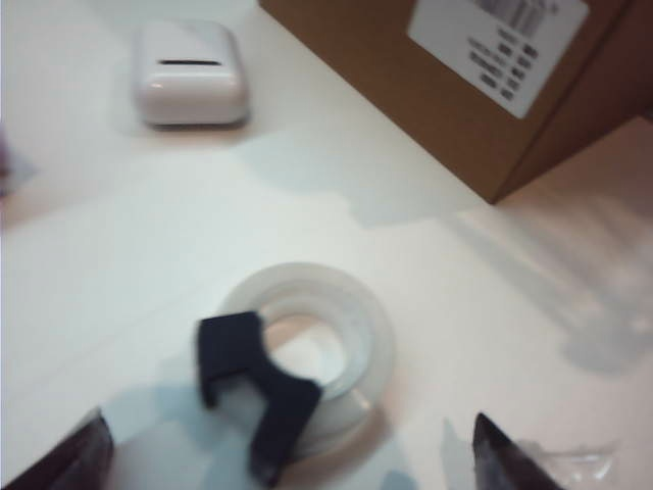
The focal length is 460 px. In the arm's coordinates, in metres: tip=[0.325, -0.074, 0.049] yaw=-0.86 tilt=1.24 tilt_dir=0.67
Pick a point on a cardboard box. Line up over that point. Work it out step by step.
Cardboard box: pixel (599, 86)
Going straight down, the gripper lands at: (287, 448)
Error right in the picture ≈ 0.096 m
Error up in the picture ≈ 0.114 m
Picture right, in the arm's axes = (cos(yaw), sin(yaw)) = (cos(-0.86), sin(-0.86)) = (0.652, -0.758)
Picture up, in the arm's axes = (-sin(yaw), cos(yaw)) = (0.758, 0.652)
Move = error right * picture right + error up * picture up = 0.096 * (0.652, -0.758) + 0.114 * (0.758, 0.652) = (0.149, 0.002) m
New position = tip + move = (0.325, -0.074) + (0.149, 0.002) = (0.474, -0.072) m
Distance to move = sqrt(0.149^2 + 0.002^2) = 0.149 m
Lined up before moving (within 0.02 m)? 0.149 >= 0.02, so no
